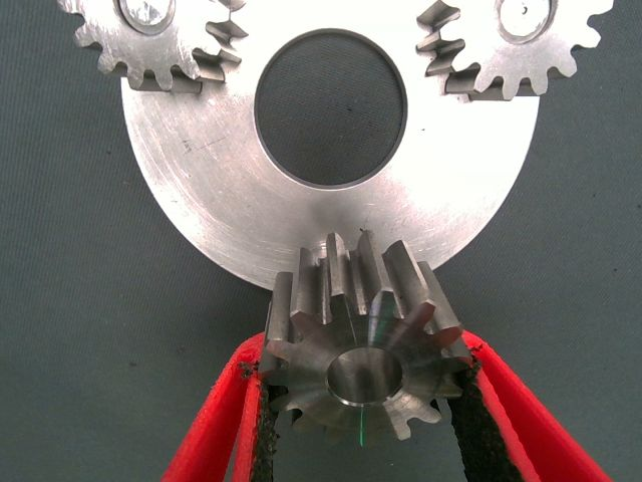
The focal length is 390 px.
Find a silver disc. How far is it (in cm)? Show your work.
Location: (244, 211)
Opposite edges: (138, 160), (536, 108)
Apparent size = √((536 − 138)² + (160 − 108)²) = 401 px
True size ≈ 14.2 cm
Distance = focal length × true size / apparent size = 390 × 14.2 / 401 = 13.8 cm
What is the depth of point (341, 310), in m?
0.073
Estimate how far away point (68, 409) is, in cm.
18.8
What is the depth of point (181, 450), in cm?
6.2
